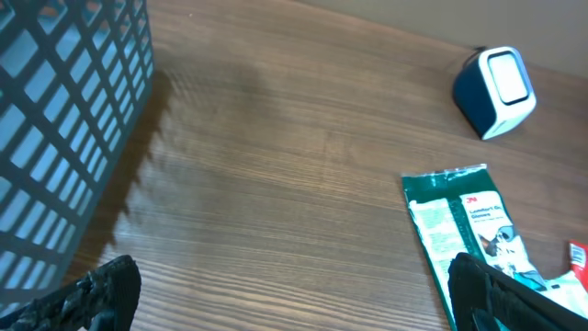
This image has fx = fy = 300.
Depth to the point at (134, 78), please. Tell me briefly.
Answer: 12.8 inches, roughly.
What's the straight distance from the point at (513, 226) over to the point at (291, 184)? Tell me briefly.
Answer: I'd say 11.7 inches.
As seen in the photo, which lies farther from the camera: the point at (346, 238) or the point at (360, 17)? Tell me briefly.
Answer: The point at (360, 17).
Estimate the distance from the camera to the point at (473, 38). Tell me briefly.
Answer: Somewhere near 23.2 inches.
